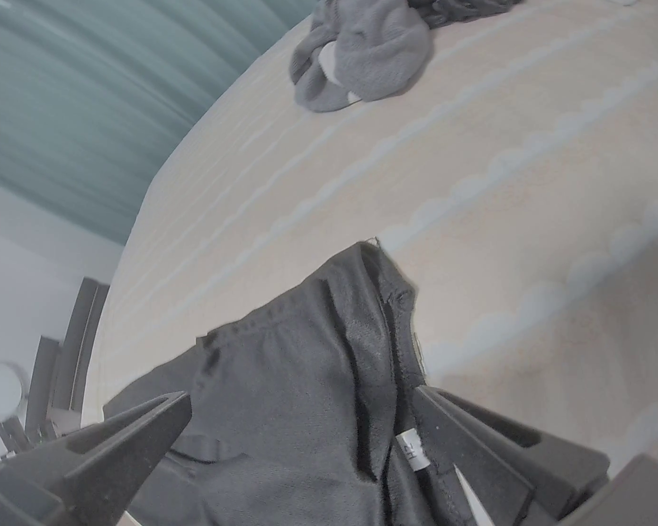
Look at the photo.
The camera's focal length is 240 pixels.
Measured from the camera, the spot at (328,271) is 162 mm away.
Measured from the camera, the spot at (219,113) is 724 mm away.
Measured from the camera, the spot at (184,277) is 331 mm away.
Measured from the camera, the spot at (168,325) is 307 mm away.
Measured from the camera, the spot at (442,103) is 174 mm away.
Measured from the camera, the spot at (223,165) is 416 mm away.
